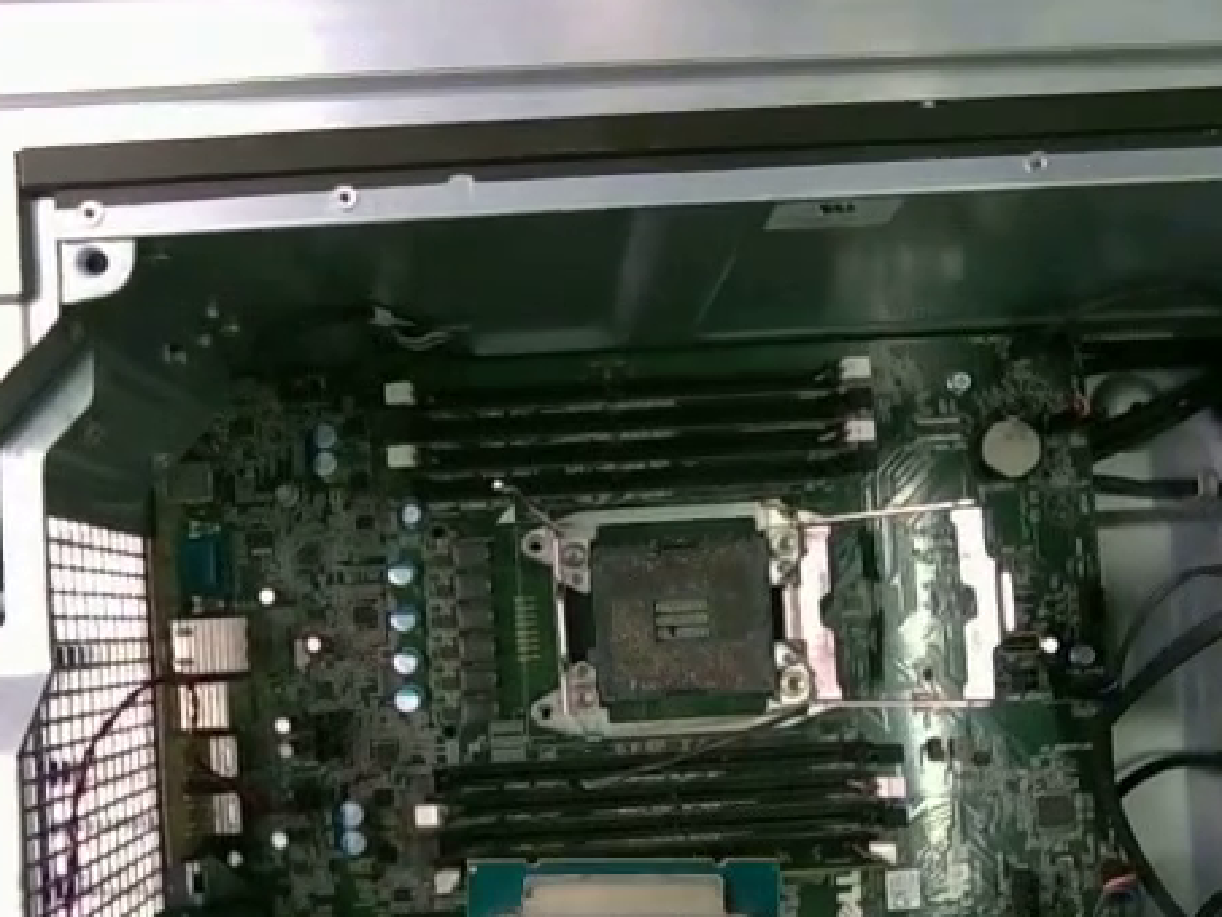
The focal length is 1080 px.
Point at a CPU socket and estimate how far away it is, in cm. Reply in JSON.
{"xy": [691, 629], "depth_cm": 35.5}
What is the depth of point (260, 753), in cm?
35.2
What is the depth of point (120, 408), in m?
0.247
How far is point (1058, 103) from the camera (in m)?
0.211
